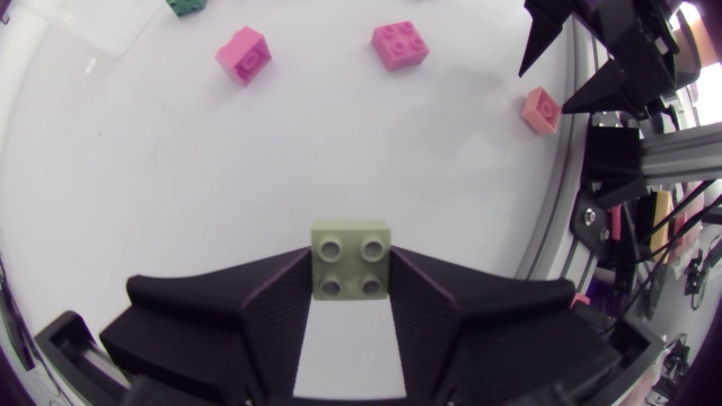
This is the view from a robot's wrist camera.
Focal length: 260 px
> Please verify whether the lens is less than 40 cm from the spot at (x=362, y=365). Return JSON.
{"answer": true}
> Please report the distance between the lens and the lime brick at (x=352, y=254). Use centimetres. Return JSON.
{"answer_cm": 9.3}
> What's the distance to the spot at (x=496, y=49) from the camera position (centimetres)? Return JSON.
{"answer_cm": 19.2}
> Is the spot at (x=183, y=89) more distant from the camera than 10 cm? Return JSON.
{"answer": true}
